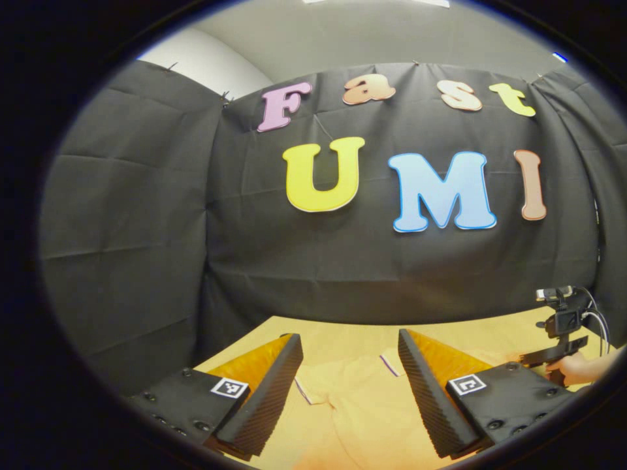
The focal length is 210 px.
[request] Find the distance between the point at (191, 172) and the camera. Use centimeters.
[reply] The depth is 99.7 centimeters.
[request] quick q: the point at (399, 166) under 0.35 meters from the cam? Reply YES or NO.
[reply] NO
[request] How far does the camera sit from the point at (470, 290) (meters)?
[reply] Estimated at 0.572 meters.
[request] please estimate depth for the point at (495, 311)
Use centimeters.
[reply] It's roughly 52.3 centimeters from the lens.
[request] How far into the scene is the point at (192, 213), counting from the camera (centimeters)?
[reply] Roughly 100.0 centimeters from the viewpoint.
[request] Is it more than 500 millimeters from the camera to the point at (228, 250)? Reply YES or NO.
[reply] YES
